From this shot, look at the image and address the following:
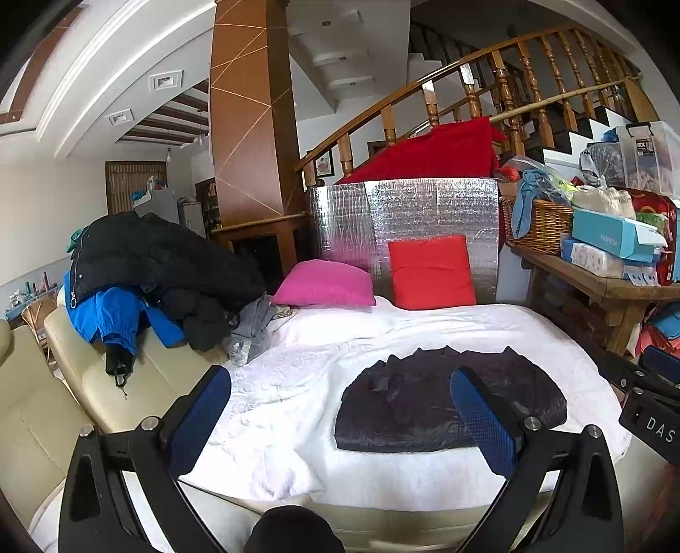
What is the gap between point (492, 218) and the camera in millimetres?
1170

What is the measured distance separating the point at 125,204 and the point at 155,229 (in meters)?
3.947

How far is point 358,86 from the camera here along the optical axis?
131.95 inches

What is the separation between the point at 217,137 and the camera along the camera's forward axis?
1.094 m

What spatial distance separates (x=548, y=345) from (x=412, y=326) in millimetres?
526

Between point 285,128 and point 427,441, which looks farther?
point 285,128

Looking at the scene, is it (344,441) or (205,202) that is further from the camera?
(205,202)

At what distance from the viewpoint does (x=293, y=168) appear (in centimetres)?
129.5

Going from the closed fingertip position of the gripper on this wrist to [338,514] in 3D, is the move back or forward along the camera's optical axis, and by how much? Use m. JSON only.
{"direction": "forward", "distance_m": 0.232}

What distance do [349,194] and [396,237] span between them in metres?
0.335

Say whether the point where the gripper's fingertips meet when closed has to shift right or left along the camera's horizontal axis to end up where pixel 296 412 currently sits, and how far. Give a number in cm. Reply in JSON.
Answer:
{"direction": "left", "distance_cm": 10.8}

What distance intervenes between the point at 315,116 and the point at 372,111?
12.071 ft

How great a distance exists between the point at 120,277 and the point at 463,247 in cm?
145.3

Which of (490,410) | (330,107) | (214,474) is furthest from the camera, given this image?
(330,107)

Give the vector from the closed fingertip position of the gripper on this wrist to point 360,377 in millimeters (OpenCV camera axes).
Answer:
(56, 186, 516)

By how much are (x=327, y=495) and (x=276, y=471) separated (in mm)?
124

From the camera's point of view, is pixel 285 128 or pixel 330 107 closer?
pixel 285 128

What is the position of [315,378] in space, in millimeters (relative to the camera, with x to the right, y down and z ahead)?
(-71, 254, 738)

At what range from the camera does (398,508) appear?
0.357 metres

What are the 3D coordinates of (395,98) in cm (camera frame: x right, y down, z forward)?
(31.2, -108.7, 113.0)

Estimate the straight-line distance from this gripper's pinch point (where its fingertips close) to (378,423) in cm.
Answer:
44.9

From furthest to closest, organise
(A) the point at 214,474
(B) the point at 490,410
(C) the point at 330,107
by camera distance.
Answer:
(C) the point at 330,107 > (A) the point at 214,474 > (B) the point at 490,410

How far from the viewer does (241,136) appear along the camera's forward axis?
1078 mm

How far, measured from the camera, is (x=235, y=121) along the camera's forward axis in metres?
1.052

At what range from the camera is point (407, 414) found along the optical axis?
0.507 metres

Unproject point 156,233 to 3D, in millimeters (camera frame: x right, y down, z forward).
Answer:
(-607, -197, 692)

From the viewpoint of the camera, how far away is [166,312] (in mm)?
691
